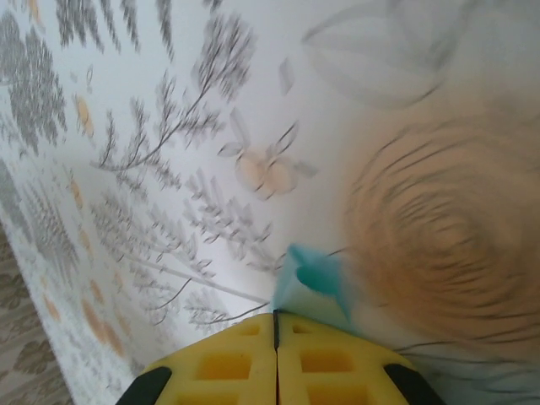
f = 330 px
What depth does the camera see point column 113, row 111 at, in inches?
Approximately 4.9 inches.

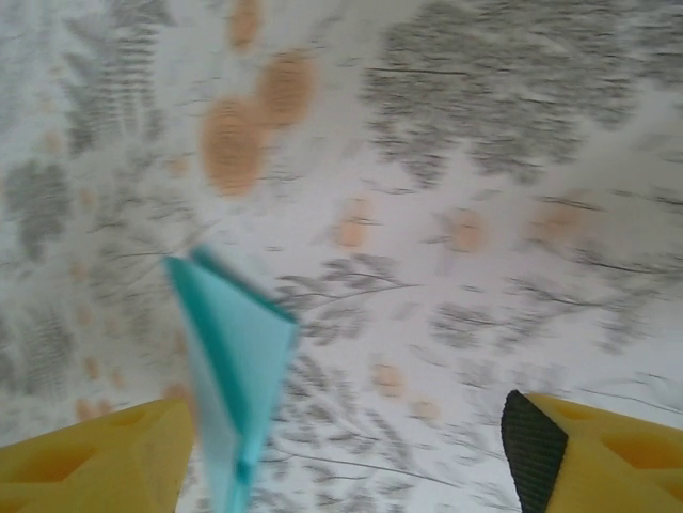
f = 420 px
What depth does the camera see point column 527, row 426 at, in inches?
Approximately 3.3 inches.

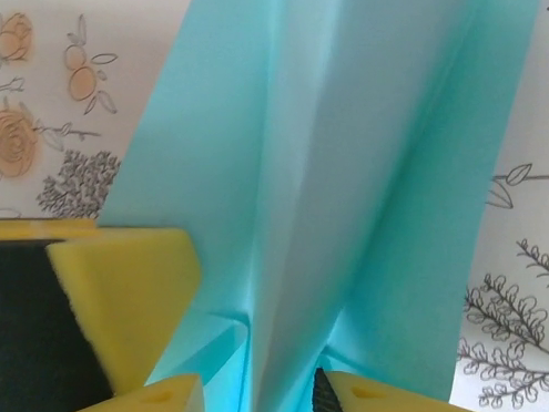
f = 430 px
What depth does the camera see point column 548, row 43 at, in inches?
Approximately 4.1 inches.

